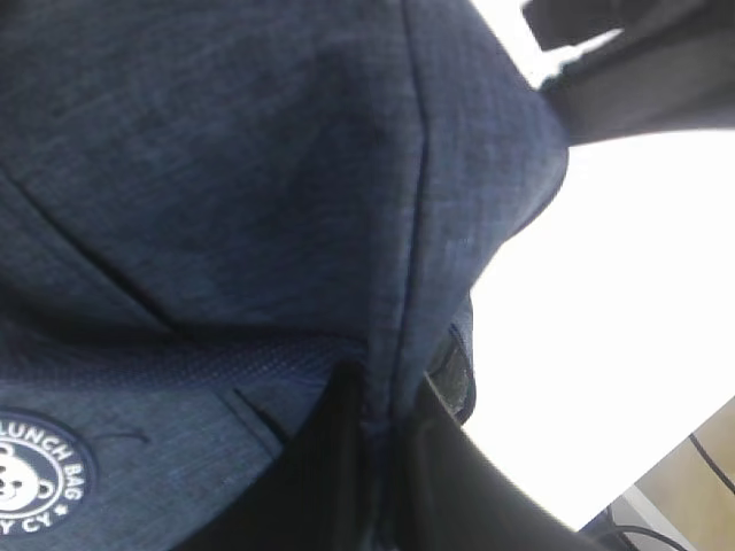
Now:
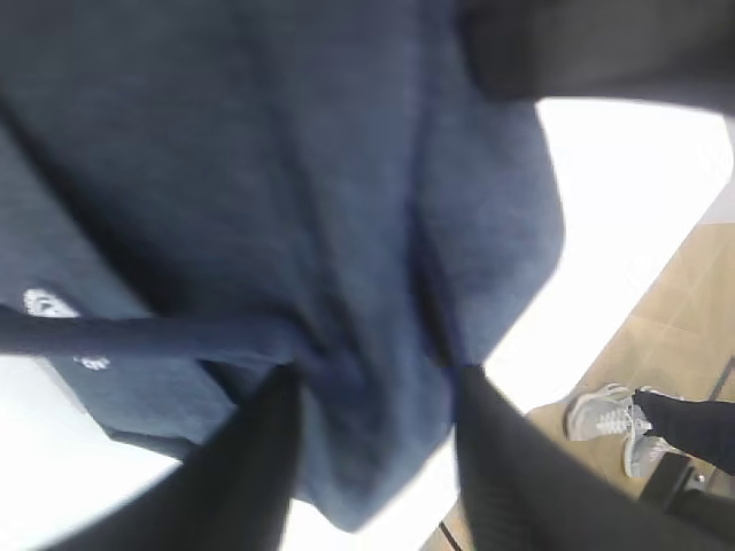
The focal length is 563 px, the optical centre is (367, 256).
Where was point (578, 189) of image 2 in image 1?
out of view
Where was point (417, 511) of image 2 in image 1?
[665, 391]
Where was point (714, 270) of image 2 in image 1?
out of view
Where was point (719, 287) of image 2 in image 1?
out of view
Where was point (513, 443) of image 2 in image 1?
on the gripper
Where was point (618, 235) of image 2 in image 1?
out of view
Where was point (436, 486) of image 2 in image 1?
[687, 372]
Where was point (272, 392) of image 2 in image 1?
on the gripper
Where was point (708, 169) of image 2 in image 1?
out of view
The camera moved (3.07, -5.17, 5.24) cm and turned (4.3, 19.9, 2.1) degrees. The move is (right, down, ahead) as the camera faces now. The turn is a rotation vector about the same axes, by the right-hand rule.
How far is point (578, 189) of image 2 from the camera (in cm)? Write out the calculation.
Same point in image 1: out of view, so can't triangulate
Estimated depth ≈ 49.9 cm
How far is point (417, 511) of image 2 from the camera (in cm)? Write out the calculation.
Same point in image 1: (665, 391)
Lens distortion: small
Without the rotation = (665, 391) rotated by (-4.3, -19.9, -2.1) degrees = (454, 413)
Shift in y = 413 - 511 = -98 px
Pixels from centre = 413 - 256 = 157 px
Depth = (focal length × move down - pixels from centre × move ahead) / shift = (563 × (-5.17) - 157 × 5.24) / (-98) = (-2910.71 - 822.68) / (-98) = -3733.39 / (-98) = 38.1 cm
